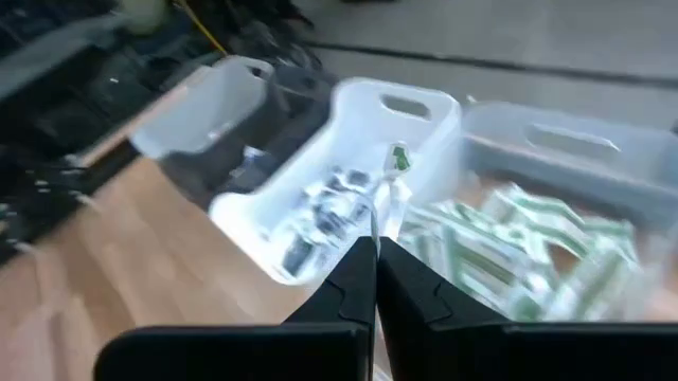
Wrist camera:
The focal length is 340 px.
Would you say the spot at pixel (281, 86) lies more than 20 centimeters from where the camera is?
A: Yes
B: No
A
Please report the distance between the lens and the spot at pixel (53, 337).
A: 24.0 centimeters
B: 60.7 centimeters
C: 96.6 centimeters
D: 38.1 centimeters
D
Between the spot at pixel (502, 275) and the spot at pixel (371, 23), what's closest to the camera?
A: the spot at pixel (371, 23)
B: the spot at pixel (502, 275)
B
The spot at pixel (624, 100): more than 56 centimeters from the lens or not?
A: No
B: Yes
B
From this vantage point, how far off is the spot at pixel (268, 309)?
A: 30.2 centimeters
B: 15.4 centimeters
A
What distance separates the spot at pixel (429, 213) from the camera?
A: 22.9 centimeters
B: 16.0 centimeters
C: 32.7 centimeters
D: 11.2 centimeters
A
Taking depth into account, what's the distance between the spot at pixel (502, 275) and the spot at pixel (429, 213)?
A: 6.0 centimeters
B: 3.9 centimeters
A
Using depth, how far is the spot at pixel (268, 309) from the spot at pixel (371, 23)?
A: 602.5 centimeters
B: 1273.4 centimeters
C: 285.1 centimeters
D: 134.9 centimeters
C
